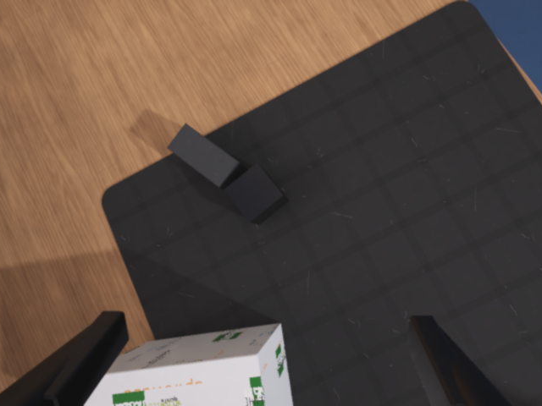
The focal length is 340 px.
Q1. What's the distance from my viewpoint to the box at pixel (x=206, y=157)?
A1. 33.1 centimeters.

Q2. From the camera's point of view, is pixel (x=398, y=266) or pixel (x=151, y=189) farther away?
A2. Pixel (x=151, y=189).

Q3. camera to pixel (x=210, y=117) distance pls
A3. 37.8 centimeters.

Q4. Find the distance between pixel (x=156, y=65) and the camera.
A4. 39.9 centimeters.

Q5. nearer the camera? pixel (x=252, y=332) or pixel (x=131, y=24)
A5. Pixel (x=252, y=332).

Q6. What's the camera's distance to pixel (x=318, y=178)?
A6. 34.5 centimeters.

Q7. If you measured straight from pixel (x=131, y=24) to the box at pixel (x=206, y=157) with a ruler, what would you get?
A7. 21.0 centimeters.

